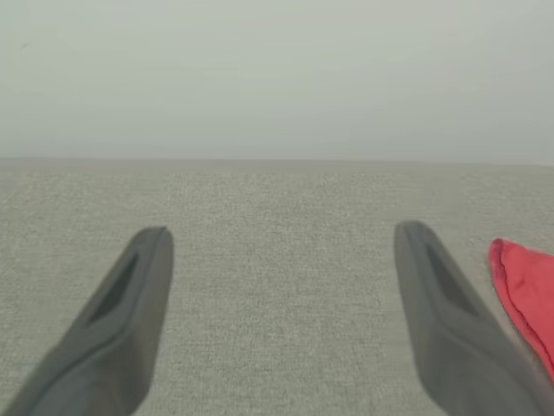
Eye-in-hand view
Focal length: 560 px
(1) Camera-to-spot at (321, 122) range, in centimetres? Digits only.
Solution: 61.7
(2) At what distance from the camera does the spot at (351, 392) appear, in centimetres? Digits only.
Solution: 25.3
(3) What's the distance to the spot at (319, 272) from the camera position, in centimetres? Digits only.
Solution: 32.5
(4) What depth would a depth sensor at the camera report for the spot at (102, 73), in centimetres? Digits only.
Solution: 58.5
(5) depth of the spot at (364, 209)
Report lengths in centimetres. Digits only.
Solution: 38.7
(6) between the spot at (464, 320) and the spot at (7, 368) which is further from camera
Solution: spot at (7, 368)
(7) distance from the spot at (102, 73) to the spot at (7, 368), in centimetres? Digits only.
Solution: 39.0
